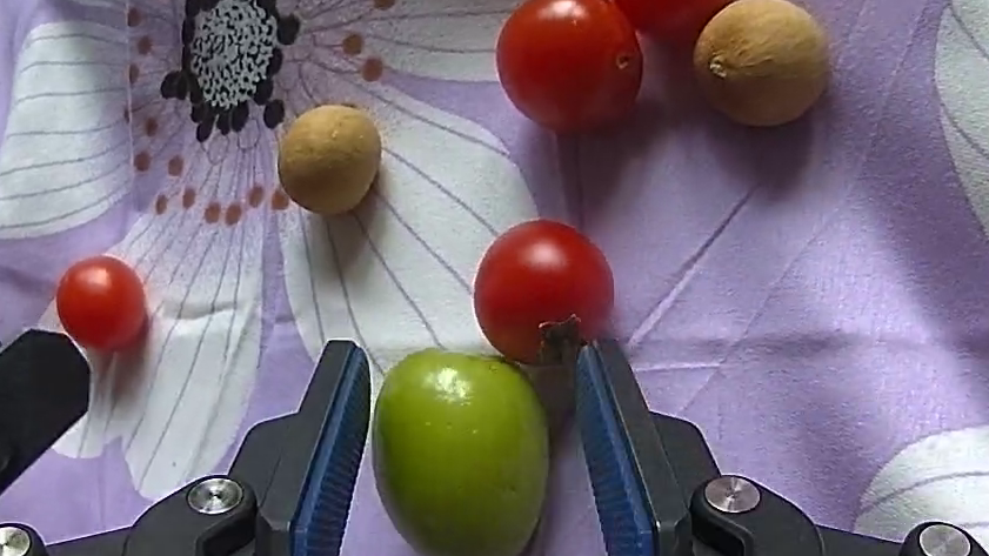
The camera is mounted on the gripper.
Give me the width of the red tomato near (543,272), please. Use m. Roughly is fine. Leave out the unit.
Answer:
0.03
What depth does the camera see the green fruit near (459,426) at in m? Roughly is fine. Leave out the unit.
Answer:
0.12
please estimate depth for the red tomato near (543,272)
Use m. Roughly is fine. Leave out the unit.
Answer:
0.13
